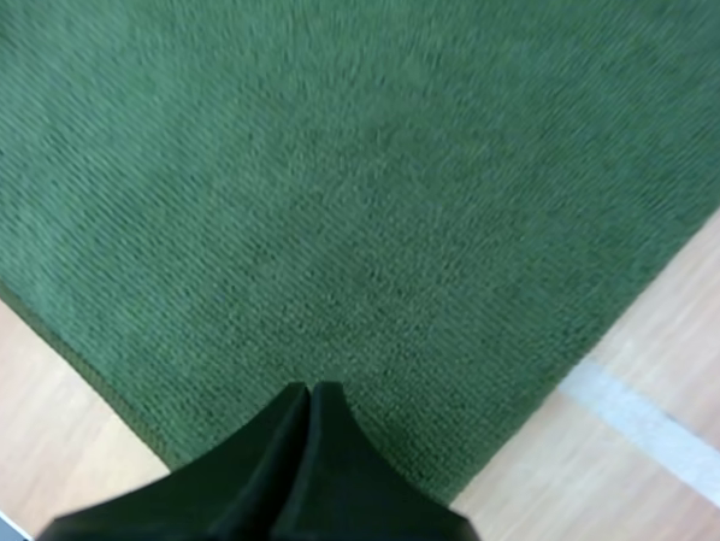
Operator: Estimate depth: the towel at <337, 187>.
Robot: about 12.8cm
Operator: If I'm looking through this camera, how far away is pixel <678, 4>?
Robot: about 11.4cm
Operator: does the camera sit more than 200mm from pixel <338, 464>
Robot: no
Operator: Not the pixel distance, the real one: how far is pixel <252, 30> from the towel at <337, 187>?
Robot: about 5.0cm
